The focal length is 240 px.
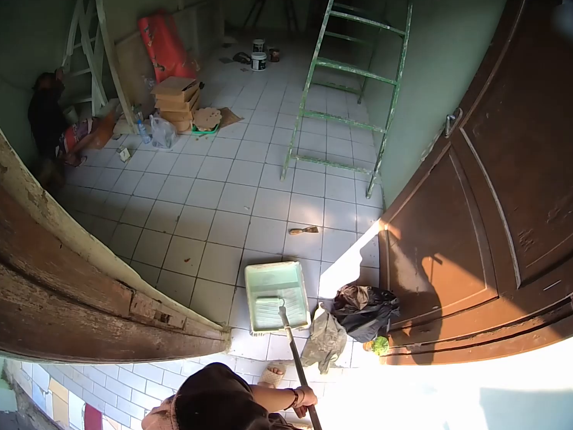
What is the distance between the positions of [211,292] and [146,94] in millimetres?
1585

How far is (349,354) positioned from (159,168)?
168.7cm

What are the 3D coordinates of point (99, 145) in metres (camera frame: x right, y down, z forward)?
(-1.629, -0.613, 1.515)

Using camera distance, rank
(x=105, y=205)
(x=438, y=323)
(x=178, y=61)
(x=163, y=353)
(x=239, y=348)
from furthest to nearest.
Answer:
(x=178, y=61) → (x=105, y=205) → (x=239, y=348) → (x=438, y=323) → (x=163, y=353)

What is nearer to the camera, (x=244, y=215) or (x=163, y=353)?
(x=163, y=353)

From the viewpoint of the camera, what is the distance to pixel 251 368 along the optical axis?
107.5cm

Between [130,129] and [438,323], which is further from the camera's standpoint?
[130,129]

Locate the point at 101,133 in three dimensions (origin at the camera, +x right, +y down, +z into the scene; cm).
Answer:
(-157.1, -70.4, 146.7)

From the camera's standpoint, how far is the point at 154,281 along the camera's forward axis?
108.5 cm

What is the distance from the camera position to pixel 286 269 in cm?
118.6

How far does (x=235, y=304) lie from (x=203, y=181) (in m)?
0.823

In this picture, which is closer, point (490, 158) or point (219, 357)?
point (490, 158)

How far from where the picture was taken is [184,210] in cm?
134.4

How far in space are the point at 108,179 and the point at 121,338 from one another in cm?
171.4

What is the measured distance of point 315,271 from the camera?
122.7 cm

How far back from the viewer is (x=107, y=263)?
199 millimetres

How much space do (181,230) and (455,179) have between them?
1371mm

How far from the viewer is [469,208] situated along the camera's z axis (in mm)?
615

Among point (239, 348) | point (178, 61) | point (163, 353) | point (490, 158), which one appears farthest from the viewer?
point (178, 61)

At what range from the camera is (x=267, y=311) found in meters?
1.072

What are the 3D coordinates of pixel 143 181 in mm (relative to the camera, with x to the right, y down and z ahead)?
(-983, -235, 1405)

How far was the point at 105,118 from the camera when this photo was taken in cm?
147.7

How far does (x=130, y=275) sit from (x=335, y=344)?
1.067m
